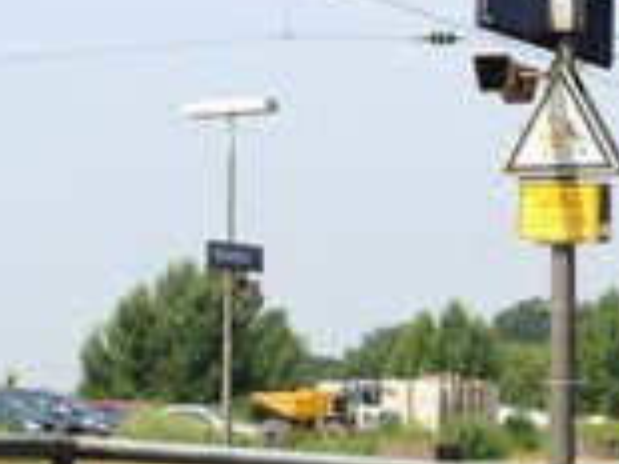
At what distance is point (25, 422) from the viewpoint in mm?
50649

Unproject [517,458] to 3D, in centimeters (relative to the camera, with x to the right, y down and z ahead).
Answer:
(384, 417, 4343)

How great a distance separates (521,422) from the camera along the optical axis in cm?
5622

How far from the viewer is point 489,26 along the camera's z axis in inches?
526

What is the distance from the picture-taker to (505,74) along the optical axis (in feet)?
45.5

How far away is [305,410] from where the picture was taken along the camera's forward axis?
61.8 m

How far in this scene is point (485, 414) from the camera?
226 feet

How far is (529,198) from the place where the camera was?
44.4 feet

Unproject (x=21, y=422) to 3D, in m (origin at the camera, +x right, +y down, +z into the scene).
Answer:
(-6.10, 4.04, 51.39)

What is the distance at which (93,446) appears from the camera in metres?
5.96

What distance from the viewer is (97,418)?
56.9 metres

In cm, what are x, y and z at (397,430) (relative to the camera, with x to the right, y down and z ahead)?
(182, 404, 4834)
